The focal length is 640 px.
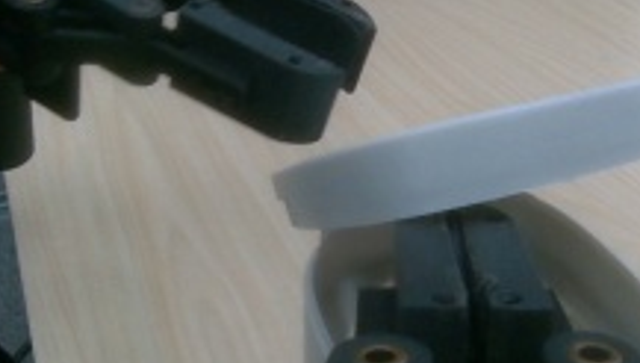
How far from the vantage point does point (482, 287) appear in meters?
0.079

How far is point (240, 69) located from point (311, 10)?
3.3cm

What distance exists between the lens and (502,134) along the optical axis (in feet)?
0.312

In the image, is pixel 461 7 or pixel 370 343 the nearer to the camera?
pixel 370 343

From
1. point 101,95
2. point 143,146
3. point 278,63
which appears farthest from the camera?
point 101,95

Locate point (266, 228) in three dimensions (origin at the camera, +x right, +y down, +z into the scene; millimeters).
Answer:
(-24, 23, 308)

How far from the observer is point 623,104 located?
0.094 m

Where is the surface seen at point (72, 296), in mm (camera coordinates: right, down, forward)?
(-101, 48, 275)

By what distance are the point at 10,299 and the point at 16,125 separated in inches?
37.47

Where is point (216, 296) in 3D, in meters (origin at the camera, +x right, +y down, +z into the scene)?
(-0.042, 0.048, 0.273)

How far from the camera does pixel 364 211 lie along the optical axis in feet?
0.338

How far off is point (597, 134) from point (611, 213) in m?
0.244

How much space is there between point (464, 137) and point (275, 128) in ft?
0.229

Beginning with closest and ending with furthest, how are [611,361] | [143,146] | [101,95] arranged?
1. [611,361]
2. [143,146]
3. [101,95]

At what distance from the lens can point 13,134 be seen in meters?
0.241

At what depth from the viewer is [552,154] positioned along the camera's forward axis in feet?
0.312

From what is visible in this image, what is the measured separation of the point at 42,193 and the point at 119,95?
0.095m

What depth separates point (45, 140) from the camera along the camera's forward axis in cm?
36.5

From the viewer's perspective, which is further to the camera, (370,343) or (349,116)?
(349,116)

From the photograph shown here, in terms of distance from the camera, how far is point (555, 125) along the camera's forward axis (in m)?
0.095

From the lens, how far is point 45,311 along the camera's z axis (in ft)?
0.886

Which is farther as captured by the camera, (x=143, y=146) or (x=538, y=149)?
(x=143, y=146)

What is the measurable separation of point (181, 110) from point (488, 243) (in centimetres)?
32.1
